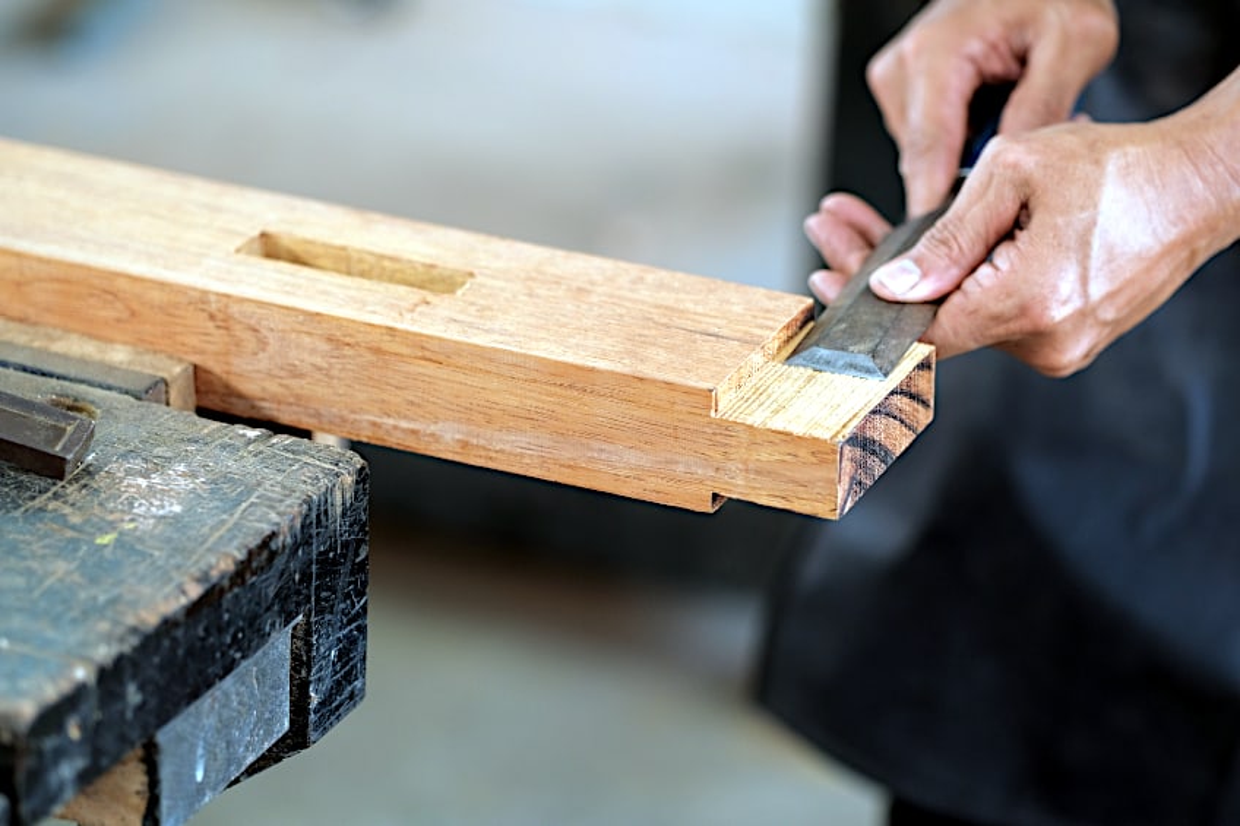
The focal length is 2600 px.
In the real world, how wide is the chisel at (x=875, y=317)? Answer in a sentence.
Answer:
To fit around the chisel at (x=875, y=317), the fingers should spread 2.8 cm.
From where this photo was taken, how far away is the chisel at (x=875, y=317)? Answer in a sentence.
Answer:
The distance between the lens and the chisel at (x=875, y=317) is 85.9 cm.
